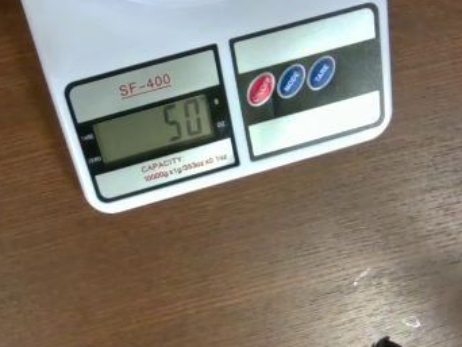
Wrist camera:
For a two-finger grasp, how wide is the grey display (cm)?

1.7 cm.

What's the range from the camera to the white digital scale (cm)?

19.0 cm.

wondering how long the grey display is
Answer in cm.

5.1 cm.

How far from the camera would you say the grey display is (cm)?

19.6 cm.

